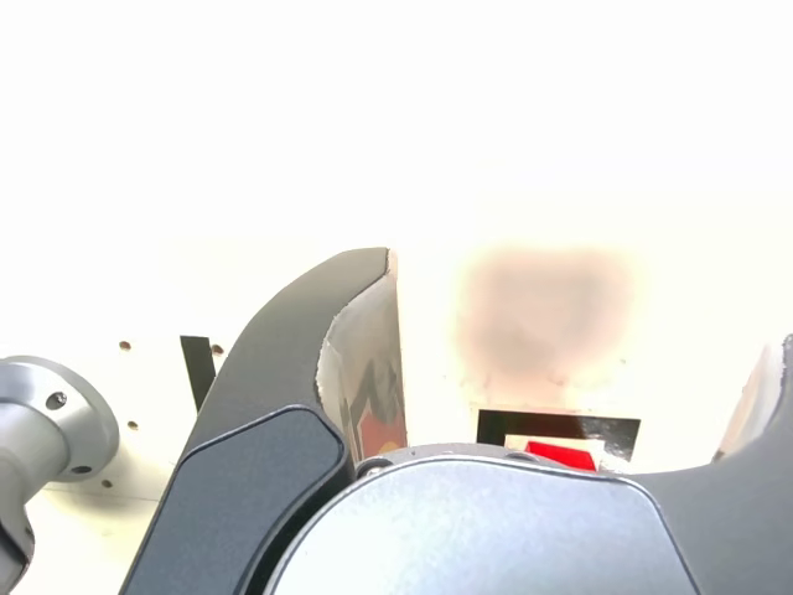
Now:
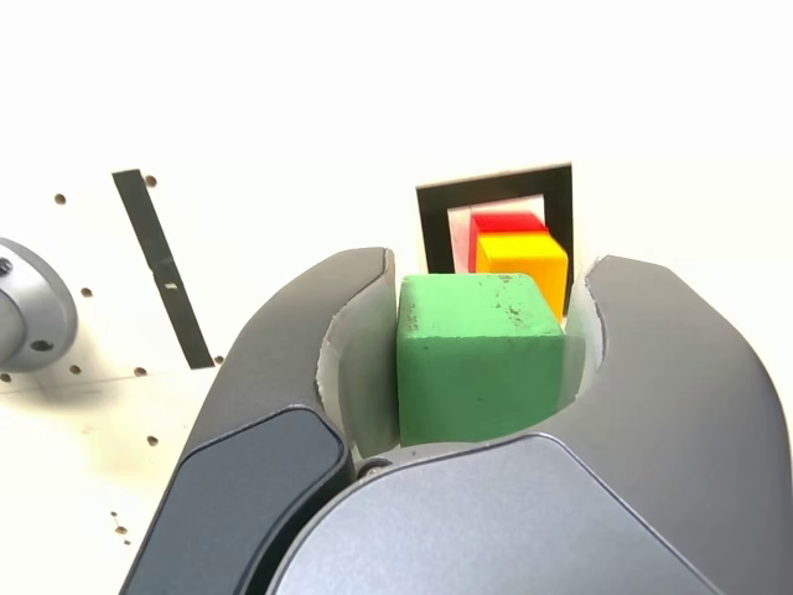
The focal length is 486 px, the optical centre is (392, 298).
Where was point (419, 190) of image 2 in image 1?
[481, 410]
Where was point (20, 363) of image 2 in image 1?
[59, 479]
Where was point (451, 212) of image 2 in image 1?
[509, 436]
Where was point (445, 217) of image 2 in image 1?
[502, 437]
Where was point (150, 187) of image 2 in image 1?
[215, 355]
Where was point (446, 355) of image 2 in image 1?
out of view
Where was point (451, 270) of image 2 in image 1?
hidden
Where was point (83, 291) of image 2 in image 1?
[130, 424]
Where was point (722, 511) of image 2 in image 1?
out of view
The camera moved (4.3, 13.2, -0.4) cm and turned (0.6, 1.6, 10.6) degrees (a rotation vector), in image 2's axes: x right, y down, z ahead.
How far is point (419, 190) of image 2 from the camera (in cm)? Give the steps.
Match in image 1: (481, 410)
Lens distortion: small
Corrected for the turn = (481, 410) rotated by (-0.6, -1.6, -10.6) degrees = (487, 398)
Shift in y = 398 - 190 = 208 px
Pixels from centre = 398 - 298 = 100 px
Depth = (focal length * move down - pixels from centre * move ahead) / shift = (486 * 13.2 - 100 * (-0.4)) / 208 = (6415.2 - (-40)) / 208 = 6455.2 / 208 = 31.0 cm
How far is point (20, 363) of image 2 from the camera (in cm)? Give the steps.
Match in image 1: (59, 479)
Lens distortion: small
Corrected for the turn = (59, 479) rotated by (-0.6, -1.6, -10.6) degrees = (78, 549)
Shift in y = 549 - 363 = 186 px
Pixels from centre = 549 - 298 = 251 px
Depth = (focal length * move down - pixels from centre * move ahead) / shift = (486 * 13.2 - 251 * (-0.4)) / 186 = (6415.2 - (-100.4)) / 186 = 6515.6 / 186 = 35.0 cm
